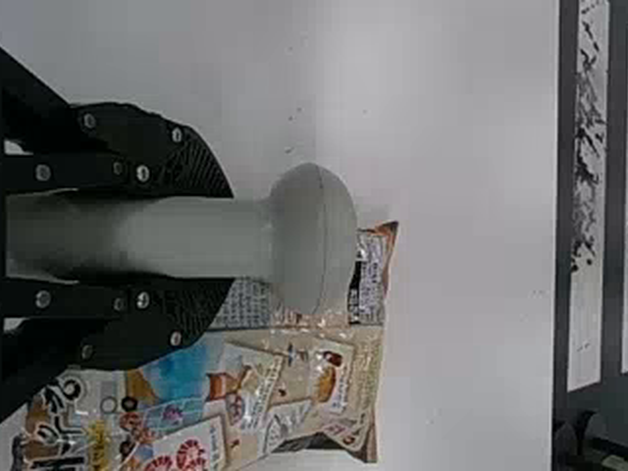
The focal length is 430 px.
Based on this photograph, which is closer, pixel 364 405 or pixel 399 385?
pixel 364 405

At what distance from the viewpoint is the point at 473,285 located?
41.3 cm

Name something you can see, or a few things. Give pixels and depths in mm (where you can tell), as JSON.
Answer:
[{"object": "pale grey scanner", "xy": [313, 240]}, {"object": "white tabletop", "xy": [460, 197], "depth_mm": 403}, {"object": "dark floor", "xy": [617, 197], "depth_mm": 2412}, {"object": "snack bag", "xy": [332, 383]}]

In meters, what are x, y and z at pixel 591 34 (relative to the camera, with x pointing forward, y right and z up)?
(2.224, 1.563, 1.139)

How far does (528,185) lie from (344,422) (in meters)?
0.356

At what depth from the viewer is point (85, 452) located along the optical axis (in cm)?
19.3

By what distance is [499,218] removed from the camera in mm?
438

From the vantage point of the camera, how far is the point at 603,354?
2.290m

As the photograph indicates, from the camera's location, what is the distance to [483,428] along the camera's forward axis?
42.0 centimetres

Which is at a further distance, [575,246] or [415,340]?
[575,246]

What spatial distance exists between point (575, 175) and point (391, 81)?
7.202 ft

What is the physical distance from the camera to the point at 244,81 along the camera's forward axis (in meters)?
0.285

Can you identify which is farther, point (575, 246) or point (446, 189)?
point (575, 246)

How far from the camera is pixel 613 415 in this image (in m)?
2.368

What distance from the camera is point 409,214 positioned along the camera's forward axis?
1.201ft

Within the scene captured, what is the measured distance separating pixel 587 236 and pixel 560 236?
313 mm

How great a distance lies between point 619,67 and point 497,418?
2926mm

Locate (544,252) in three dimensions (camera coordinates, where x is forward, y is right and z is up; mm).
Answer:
(488, 279, -20)
